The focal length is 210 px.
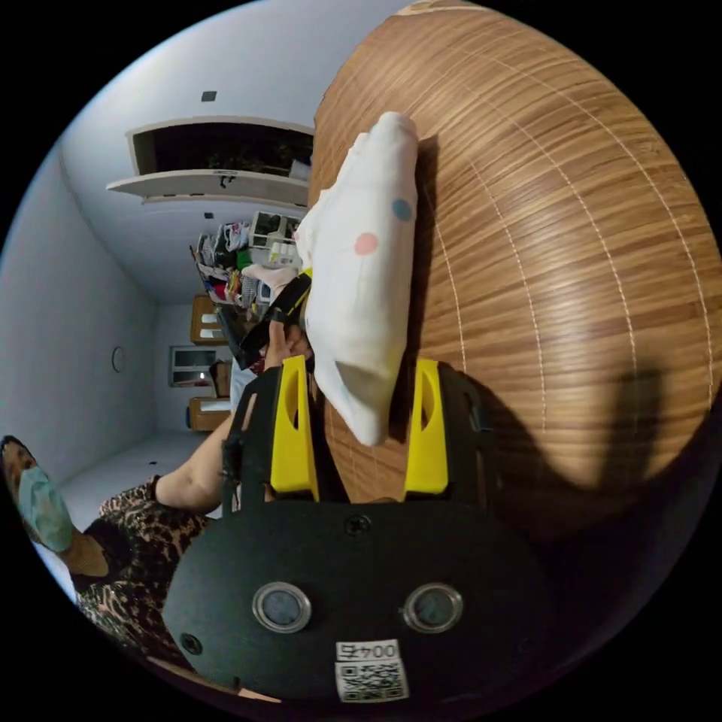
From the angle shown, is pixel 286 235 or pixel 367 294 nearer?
pixel 367 294

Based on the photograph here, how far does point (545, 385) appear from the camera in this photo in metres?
0.111

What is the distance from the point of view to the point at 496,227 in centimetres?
12.8

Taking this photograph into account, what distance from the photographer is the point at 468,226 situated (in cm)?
15.0

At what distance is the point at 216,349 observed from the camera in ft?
15.350

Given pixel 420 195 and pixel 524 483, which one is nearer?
pixel 524 483

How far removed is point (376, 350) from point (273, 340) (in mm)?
255

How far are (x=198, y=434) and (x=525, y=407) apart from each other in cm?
575.5

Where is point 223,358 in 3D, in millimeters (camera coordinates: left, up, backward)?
(3591, 201, -4692)

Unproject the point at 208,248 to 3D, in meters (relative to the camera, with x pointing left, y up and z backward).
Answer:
(2.187, 1.655, -2.208)

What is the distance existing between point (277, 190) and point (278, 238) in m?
0.744

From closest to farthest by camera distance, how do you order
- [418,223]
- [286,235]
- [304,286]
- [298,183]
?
[418,223]
[304,286]
[298,183]
[286,235]

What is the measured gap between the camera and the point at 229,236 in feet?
7.072

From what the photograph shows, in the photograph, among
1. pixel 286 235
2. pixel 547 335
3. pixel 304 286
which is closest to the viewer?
pixel 547 335

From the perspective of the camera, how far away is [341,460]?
0.412 meters

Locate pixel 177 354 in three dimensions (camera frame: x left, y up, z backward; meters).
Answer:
(4.911, 0.304, -4.227)

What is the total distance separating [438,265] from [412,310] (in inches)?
2.21

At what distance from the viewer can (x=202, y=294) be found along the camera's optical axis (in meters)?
4.046

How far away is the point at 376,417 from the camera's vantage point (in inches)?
8.31

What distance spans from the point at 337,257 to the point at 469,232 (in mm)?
127

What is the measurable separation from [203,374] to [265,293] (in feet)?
12.003

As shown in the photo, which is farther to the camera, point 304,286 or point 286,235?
point 286,235

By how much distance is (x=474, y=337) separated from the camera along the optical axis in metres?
0.160
